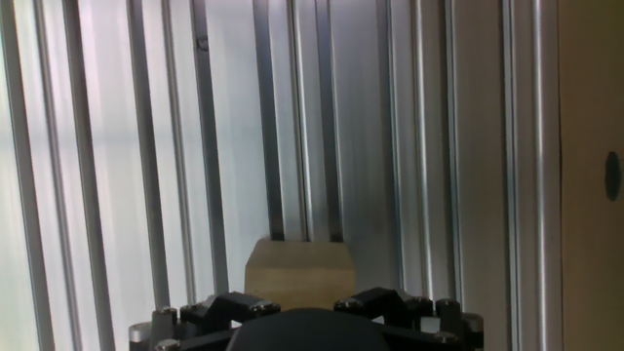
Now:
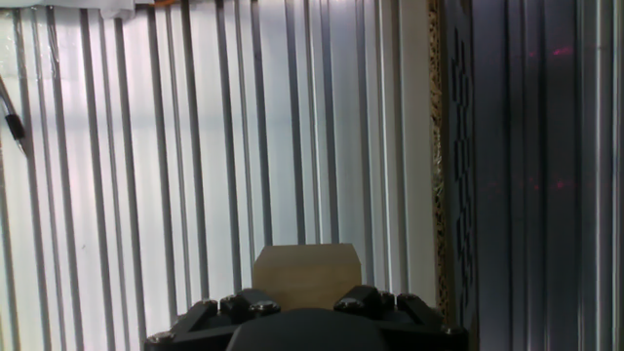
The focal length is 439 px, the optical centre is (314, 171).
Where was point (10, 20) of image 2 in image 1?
out of view
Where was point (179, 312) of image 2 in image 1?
out of view
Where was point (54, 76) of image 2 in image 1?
out of view
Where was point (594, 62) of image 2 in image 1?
out of view
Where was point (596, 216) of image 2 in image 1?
out of view
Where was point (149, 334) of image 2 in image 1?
out of view
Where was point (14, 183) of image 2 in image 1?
out of view
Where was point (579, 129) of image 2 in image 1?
out of view
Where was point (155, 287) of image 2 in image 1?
out of view
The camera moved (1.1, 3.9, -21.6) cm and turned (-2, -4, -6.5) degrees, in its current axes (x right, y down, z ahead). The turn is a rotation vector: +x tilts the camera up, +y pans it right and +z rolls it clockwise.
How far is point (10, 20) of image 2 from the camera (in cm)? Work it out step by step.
Match in image 1: out of view, so can't triangulate
Depth by eye ≈ 51.4 cm
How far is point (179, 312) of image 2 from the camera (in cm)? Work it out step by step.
Match in image 1: out of view, so can't triangulate
Depth by eye ≈ 53.6 cm
